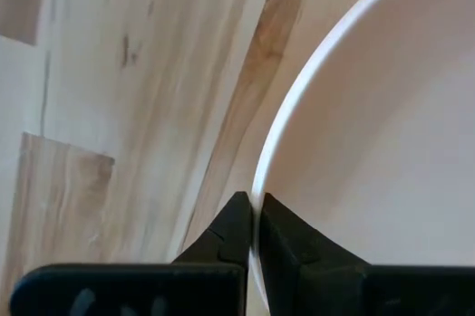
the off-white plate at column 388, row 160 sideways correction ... 5 cm right.
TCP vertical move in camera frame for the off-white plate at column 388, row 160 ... Up.
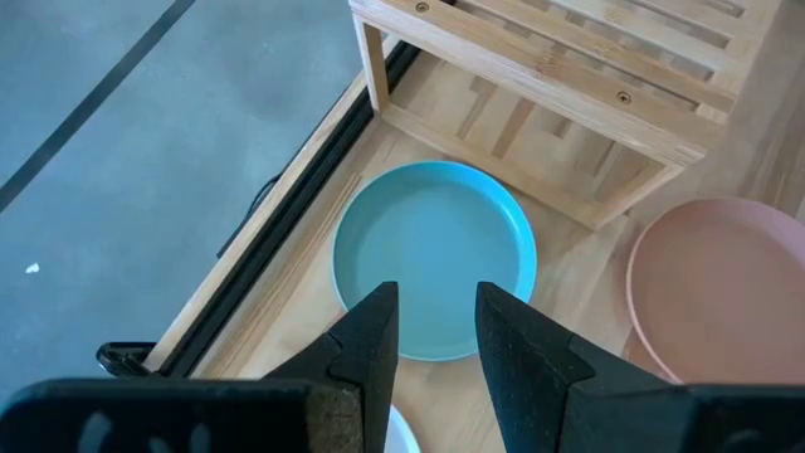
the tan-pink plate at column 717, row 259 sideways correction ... 28 cm right.
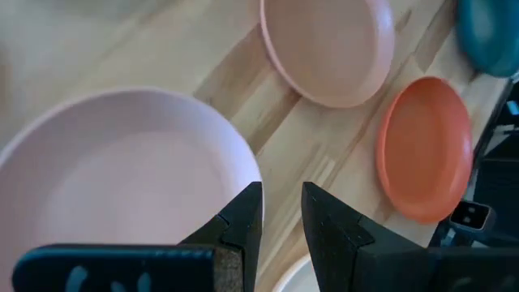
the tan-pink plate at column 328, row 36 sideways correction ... 7 cm right.
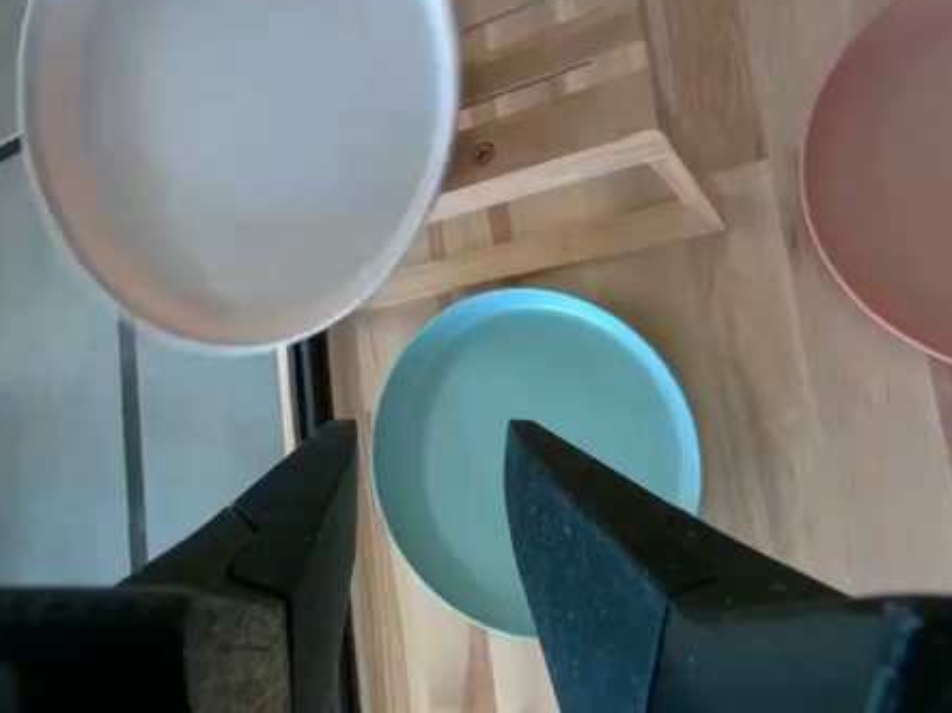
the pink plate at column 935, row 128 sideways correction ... 23 cm right.
